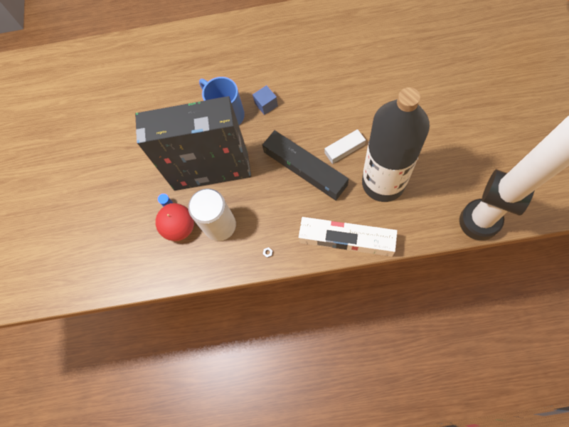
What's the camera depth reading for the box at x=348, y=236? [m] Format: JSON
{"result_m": 0.911}

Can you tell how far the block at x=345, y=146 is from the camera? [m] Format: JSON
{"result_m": 0.990}

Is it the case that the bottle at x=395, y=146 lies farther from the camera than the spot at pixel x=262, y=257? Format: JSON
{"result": false}

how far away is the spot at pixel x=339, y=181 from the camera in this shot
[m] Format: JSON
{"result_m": 0.951}

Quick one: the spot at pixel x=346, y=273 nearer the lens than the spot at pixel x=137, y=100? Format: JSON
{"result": false}

